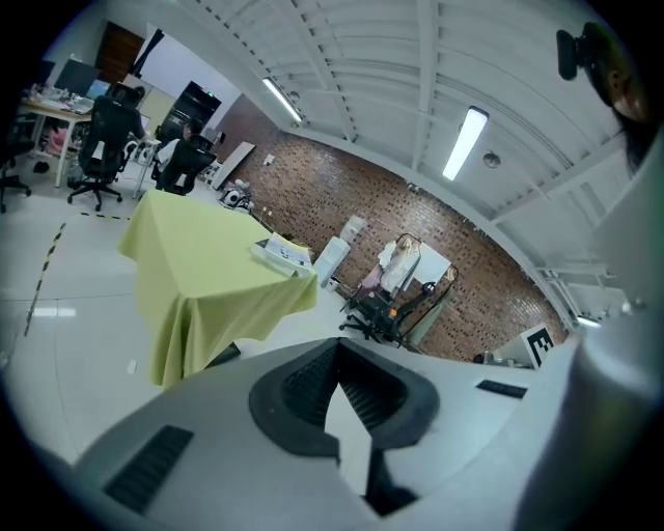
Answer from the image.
Question: Is the books @ <279, 253> less than 0.8 ft from the camera? Write 1 for yes and 0 for no.
Answer: 0

Question: Estimate the distance between the camera and the point at <406, 287>. A rough figure will do.
Answer: Around 7 ft

Question: From where this photo was taken, how far away is the point at <465, 357>? A rough figure will do.
Answer: Around 7 ft

Question: I'm checking: the point at <480, 253> further than 4 ft from the camera? Write 1 for yes and 0 for no.
Answer: 1

Question: Determine whether the point at <255, 290> is located at a distance greater than 3 ft from the camera. Write 1 for yes and 0 for no.
Answer: 0

Question: By what amount is the point at <309, 180> deeper than the point at <224, 357>? A rough figure will do.
Answer: Around 8 ft

Question: How far is the point at <451, 304> from where the picture was taken? A rough figure will do.
Answer: Around 8 ft

